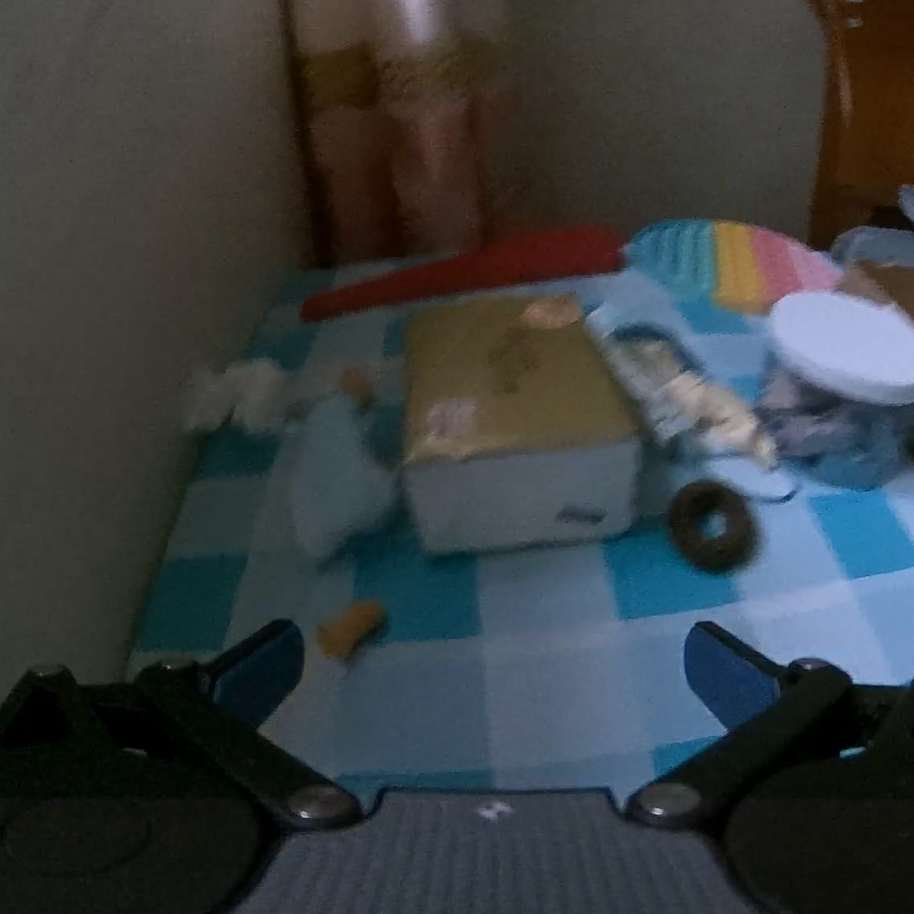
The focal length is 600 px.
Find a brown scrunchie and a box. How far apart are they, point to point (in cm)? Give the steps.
Brown scrunchie: pixel (720, 552), depth ≈ 23.9 cm
Box: pixel (520, 433), depth ≈ 22.6 cm
Offset across the image ≈ 9.8 cm
Depth offset = 23.9 - 22.6 = 1.3 cm
Distance = √(offset across the image² + depth offset²) = √(9.8² + 1.3²) = 9.9 cm
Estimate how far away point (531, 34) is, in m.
0.866
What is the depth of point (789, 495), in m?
0.273
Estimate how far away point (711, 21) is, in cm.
82.9
